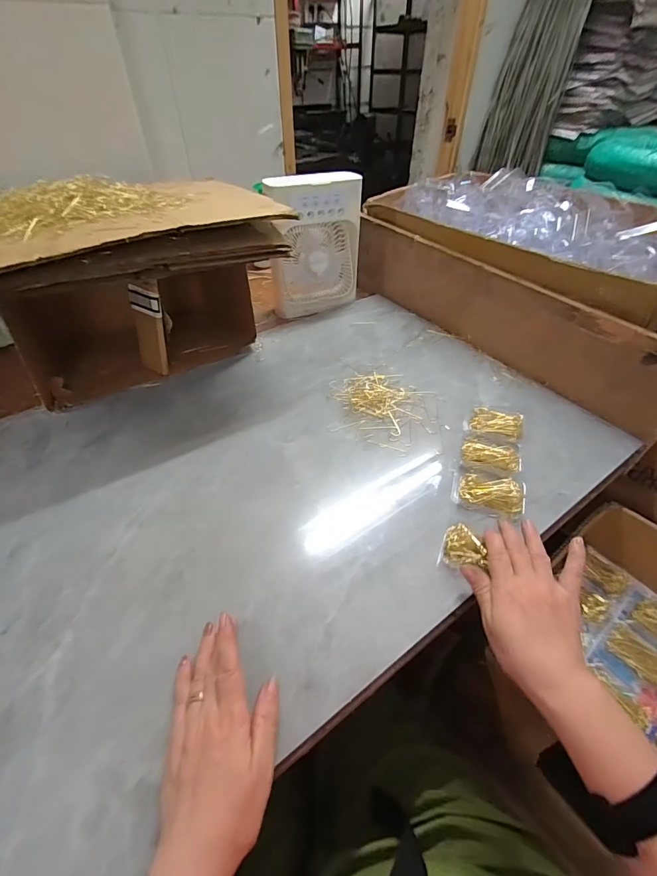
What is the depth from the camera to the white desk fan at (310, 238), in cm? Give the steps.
Edge pixels: (311, 173), (311, 315)
Physical size across the view ≈ 30.0 cm
Size in the image = 315 - 173 = 142 px
Focal length ≈ 390 px
Distance = focal length * physical size / size in the image = 390 * 30.0 / 142 = 82.4 cm
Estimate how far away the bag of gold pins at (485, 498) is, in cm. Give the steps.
Edge pixels: (455, 487), (525, 500)
Physical size across the view ≈ 8.9 cm
Size in the image = sqrt((525 - 455)^2 + (500 - 487)^2) = 71 px
Distance = focal length * physical size / size in the image = 390 * 8.9 / 71 = 48.9 cm
